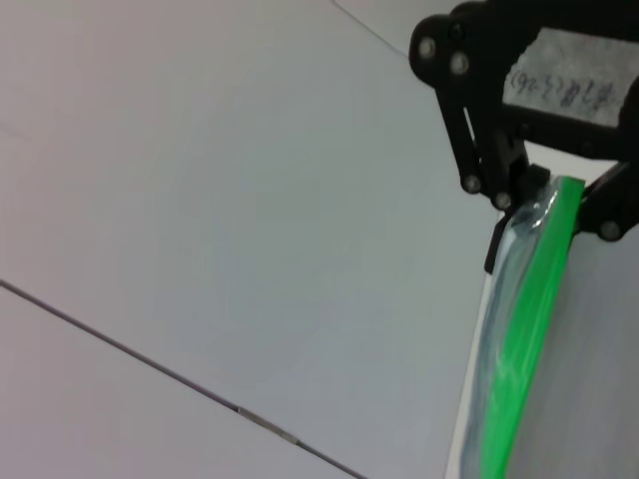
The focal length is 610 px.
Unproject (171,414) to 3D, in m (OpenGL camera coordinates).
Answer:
(-0.087, -0.106, -0.374)

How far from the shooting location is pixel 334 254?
1.441 ft

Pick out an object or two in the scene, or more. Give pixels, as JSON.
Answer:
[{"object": "zipper", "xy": [524, 329]}]

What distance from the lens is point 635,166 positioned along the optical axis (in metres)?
0.139

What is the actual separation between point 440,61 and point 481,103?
0.047 feet

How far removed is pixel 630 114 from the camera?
5.17 inches

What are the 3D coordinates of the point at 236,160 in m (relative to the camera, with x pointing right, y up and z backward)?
(-0.054, 0.058, -0.428)

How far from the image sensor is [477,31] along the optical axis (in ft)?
0.450

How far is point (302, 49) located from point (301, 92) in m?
0.036

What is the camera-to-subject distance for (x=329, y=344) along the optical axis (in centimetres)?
42.2

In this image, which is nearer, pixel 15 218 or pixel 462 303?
pixel 15 218

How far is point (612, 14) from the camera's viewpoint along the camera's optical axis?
12.0 centimetres

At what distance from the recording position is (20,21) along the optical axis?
0.392 metres

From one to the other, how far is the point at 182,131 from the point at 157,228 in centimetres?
7.1

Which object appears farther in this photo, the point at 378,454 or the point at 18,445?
the point at 378,454

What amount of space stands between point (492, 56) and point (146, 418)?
0.307 meters

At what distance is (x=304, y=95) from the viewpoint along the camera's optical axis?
1.513 feet
